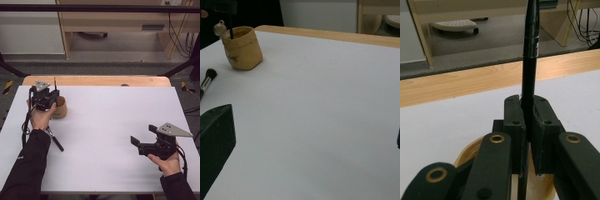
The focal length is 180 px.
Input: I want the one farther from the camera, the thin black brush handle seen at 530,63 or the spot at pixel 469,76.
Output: the spot at pixel 469,76
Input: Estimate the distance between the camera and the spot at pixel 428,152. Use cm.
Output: 22.3 centimetres
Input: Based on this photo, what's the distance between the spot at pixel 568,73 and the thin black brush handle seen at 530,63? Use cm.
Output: 32.0 centimetres
